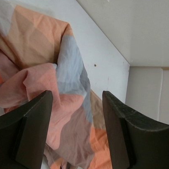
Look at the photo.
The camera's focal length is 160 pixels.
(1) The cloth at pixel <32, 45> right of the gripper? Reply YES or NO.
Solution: NO
